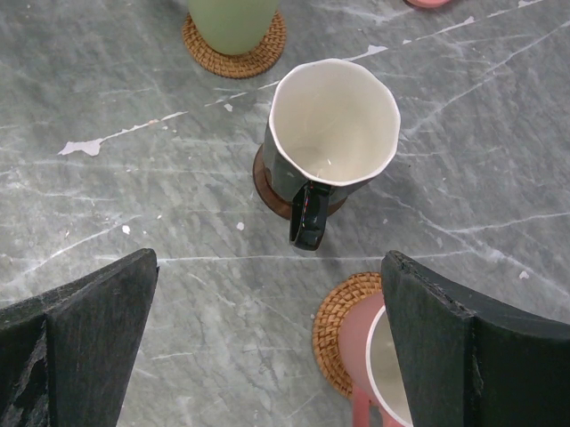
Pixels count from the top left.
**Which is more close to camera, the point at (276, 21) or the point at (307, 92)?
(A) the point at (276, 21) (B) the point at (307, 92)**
(B) the point at (307, 92)

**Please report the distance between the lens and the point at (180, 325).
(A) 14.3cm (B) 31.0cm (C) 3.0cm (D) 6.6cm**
(B) 31.0cm

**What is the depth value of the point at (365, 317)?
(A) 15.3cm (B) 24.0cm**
(B) 24.0cm

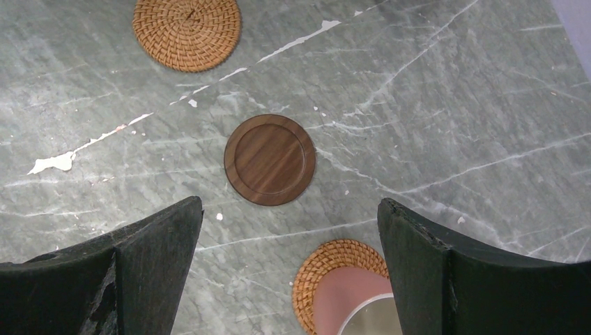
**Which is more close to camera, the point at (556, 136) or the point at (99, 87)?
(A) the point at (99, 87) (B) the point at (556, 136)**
(A) the point at (99, 87)

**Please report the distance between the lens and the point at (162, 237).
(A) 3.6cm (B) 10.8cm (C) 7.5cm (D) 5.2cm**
(B) 10.8cm

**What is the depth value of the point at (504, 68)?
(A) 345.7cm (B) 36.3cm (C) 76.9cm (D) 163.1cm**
(B) 36.3cm

